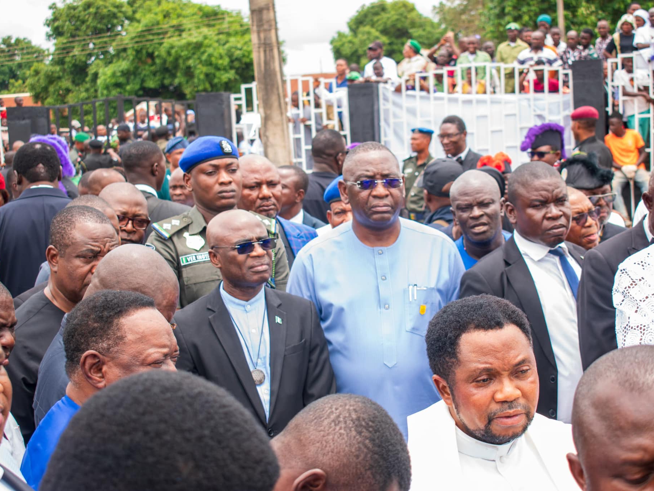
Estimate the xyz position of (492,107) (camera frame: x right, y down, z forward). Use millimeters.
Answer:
(2654, -2207, 11832)

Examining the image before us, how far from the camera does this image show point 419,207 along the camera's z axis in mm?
7297

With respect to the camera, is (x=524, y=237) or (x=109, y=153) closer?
(x=524, y=237)

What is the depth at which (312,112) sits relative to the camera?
12.1 m

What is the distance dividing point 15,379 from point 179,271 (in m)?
1.14

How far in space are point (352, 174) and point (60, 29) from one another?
4460 centimetres

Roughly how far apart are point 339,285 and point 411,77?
9229 millimetres

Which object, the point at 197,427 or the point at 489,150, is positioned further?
the point at 489,150

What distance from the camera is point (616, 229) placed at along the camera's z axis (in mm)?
5424

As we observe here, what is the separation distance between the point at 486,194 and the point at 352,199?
103 centimetres

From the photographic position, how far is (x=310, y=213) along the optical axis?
7.28 metres

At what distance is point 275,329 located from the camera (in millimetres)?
3682

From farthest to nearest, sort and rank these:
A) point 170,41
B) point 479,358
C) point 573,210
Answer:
1. point 170,41
2. point 573,210
3. point 479,358

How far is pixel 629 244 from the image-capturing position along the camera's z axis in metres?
3.78

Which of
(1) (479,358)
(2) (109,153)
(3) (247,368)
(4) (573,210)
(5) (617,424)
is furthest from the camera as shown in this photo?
(2) (109,153)

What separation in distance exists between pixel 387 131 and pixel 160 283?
9359mm

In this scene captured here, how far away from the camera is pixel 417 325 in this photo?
387 centimetres

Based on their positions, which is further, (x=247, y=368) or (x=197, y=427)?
(x=247, y=368)

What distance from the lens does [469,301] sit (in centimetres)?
302

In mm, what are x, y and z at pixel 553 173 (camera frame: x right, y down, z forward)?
(1326, -420, 4322)

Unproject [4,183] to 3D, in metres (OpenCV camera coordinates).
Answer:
(-3.20, -0.61, 7.40)

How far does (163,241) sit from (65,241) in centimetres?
65

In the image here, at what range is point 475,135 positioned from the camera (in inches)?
467
